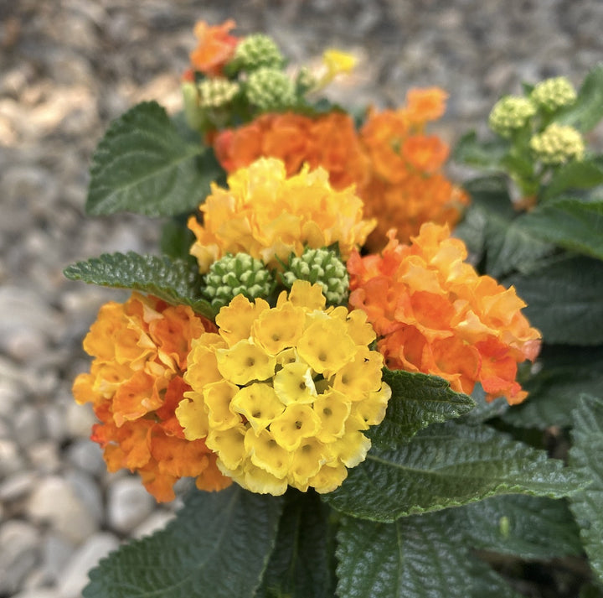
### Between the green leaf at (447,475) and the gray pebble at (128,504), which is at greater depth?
gray pebble

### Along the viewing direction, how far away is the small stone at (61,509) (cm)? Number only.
30.8

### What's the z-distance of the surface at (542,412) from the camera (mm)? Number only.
241

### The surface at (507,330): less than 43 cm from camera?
Yes.

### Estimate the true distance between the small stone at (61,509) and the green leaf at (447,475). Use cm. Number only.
15.1

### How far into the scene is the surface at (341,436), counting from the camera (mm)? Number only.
183

